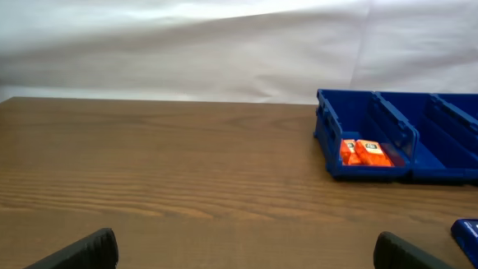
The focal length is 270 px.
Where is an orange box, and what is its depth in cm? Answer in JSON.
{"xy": [373, 156], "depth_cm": 37.5}
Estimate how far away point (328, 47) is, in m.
0.53
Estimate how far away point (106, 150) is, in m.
0.43
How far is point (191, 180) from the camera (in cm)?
37.6
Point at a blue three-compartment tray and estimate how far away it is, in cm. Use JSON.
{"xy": [440, 132], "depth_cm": 42.3}
